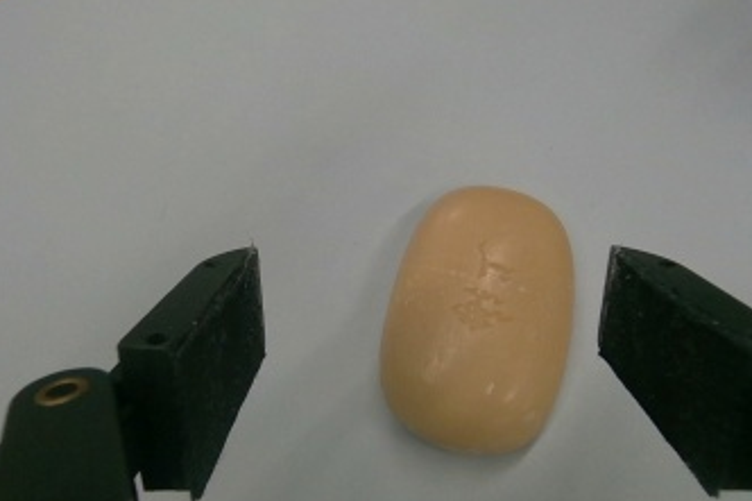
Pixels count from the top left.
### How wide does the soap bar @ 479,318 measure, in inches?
Maybe 2.2 inches.

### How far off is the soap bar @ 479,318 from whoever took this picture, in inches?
Depth: 5.8 inches.

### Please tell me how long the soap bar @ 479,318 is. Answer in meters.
Estimated 0.086 meters.

